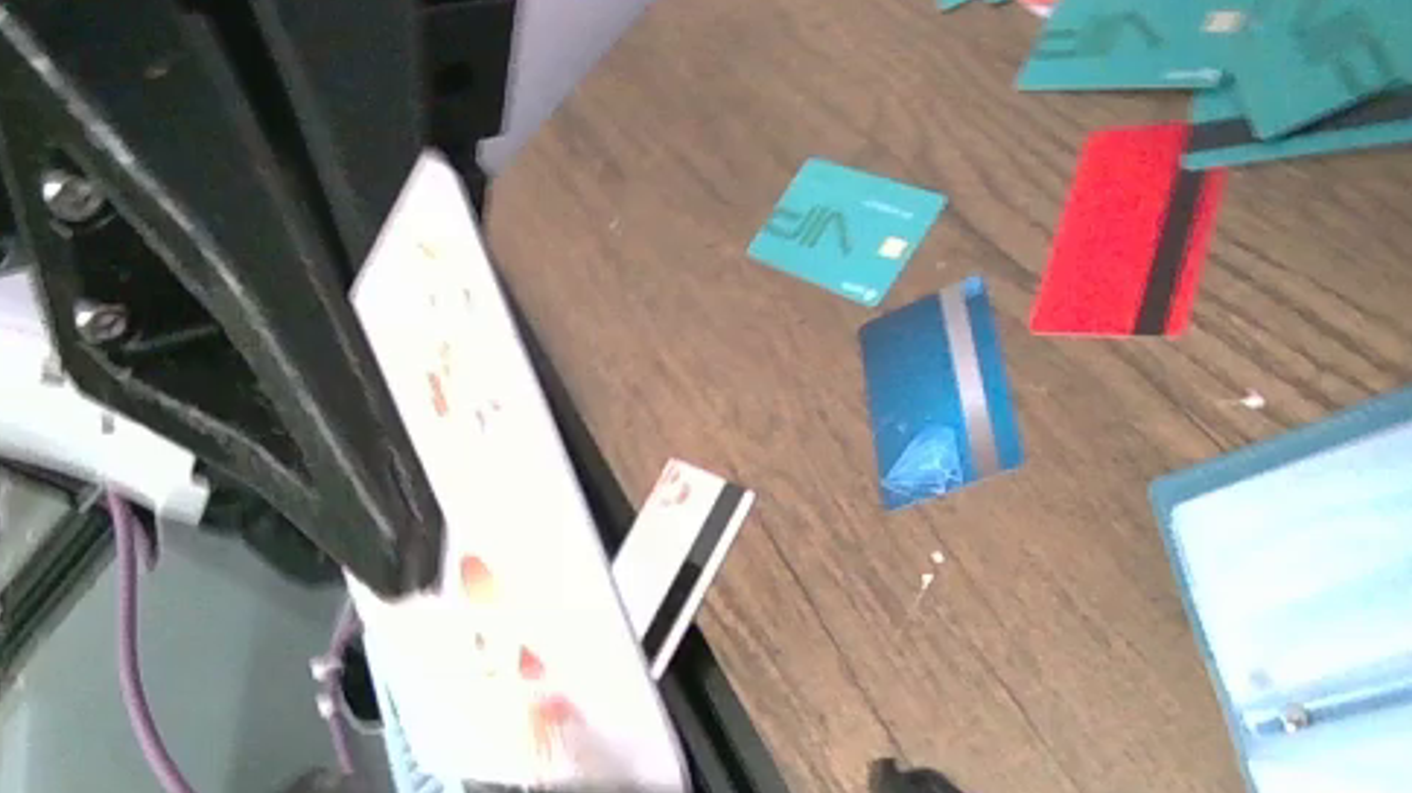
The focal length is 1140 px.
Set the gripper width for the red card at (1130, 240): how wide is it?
Best guess: 2.0 in.
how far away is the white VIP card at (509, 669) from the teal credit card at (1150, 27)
The distance is about 16.4 in.
